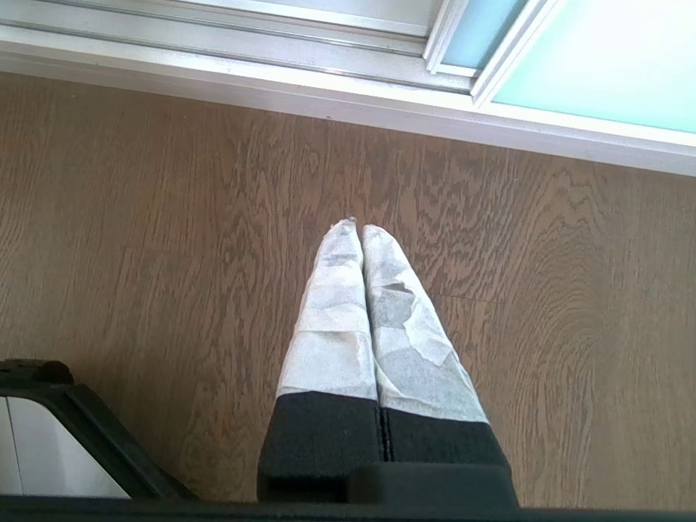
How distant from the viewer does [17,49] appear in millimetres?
576

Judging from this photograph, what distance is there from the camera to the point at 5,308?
0.584 meters

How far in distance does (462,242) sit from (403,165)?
13.2 centimetres

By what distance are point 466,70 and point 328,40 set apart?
0.179 m

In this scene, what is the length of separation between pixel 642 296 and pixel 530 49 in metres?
0.385

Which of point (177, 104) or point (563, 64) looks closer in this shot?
point (563, 64)

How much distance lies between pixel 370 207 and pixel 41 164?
45.5 centimetres

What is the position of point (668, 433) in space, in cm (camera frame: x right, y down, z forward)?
(42.1, 22.8, 63.9)

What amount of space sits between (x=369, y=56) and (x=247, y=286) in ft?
1.097

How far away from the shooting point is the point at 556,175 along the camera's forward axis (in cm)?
66.2

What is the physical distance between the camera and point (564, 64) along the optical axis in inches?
19.34

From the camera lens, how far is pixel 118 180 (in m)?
0.617

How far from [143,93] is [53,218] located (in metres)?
0.212

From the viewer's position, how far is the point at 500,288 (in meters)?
0.640

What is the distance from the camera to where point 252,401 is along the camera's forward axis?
0.596 m

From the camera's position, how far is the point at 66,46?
0.567 meters

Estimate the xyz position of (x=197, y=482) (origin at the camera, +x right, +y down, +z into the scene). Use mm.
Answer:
(-191, 282, 578)

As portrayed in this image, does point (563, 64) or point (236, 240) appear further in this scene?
point (236, 240)

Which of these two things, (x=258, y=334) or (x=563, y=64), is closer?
(x=563, y=64)

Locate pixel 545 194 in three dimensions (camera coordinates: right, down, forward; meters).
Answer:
(0.269, -0.091, 0.658)

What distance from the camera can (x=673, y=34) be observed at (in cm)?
43.2
